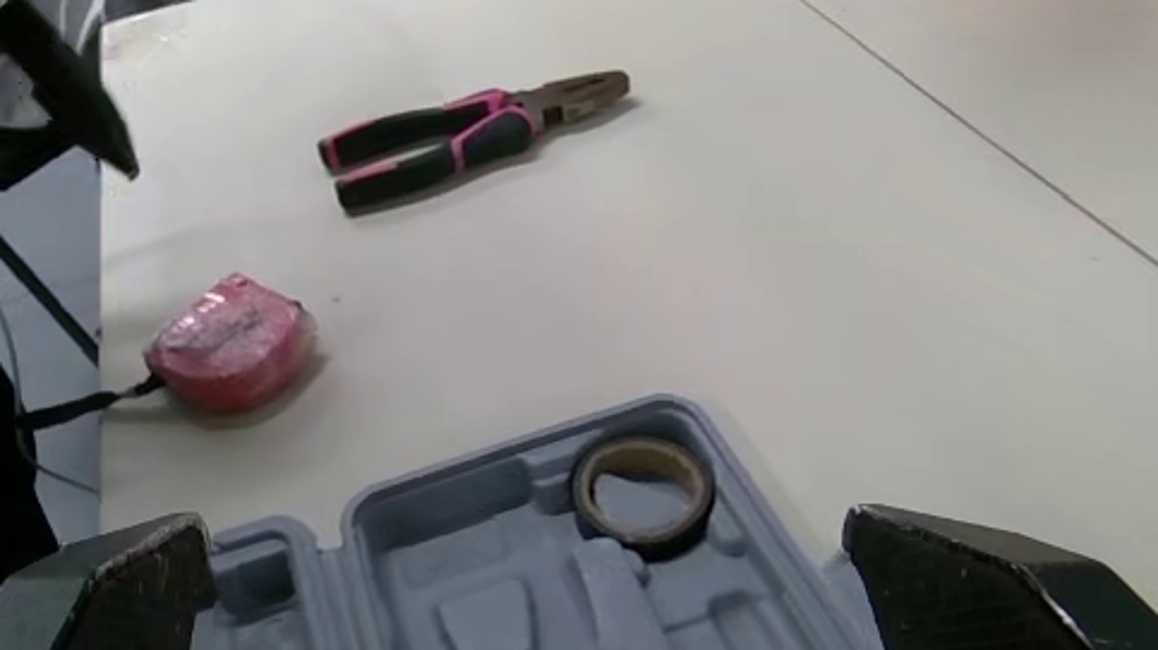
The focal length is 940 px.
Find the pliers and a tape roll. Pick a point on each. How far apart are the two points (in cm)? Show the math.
Pliers: at (483, 128), depth ≈ 43.7 cm
Tape roll: at (638, 459), depth ≈ 30.1 cm
Difference across the image ≈ 16.1 cm
Depth difference = 43.7 − 30.1 = 13.6 cm
Total distance = √(difference across the image² + depth difference²) = √(16.1² + 13.6²) = 21.1 cm
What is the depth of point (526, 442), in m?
0.30
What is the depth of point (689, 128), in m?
0.44
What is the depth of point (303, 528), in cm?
29.4
